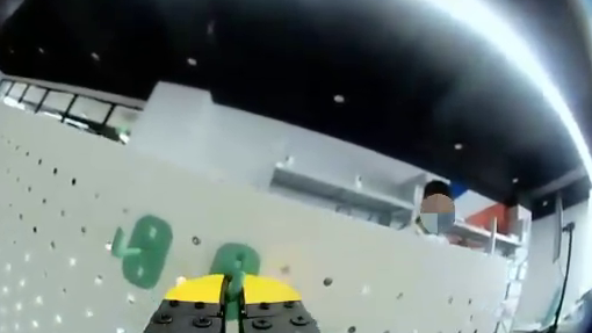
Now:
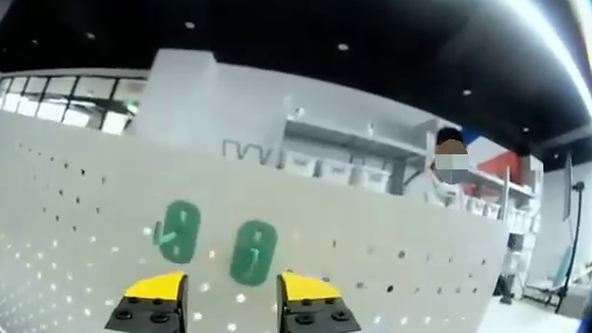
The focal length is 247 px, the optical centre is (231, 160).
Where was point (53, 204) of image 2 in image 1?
[20, 202]
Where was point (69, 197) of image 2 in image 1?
[36, 196]
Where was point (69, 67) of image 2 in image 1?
[69, 84]
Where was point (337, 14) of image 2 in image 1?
[336, 65]
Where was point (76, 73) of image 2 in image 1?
[74, 91]
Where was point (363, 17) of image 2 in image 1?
[362, 70]
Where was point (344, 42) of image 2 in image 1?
[340, 94]
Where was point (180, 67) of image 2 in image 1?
[176, 102]
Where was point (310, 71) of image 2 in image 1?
[303, 121]
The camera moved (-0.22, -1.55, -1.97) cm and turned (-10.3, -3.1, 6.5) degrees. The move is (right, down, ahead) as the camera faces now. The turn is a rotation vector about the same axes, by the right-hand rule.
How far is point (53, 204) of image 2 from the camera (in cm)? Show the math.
Match in image 1: (20, 202)
Lens distortion: too large to triangulate
Depth ≈ 18.8 cm
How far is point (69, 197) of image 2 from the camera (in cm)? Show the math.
Match in image 1: (36, 196)
Lens distortion: too large to triangulate
Depth ≈ 18.5 cm
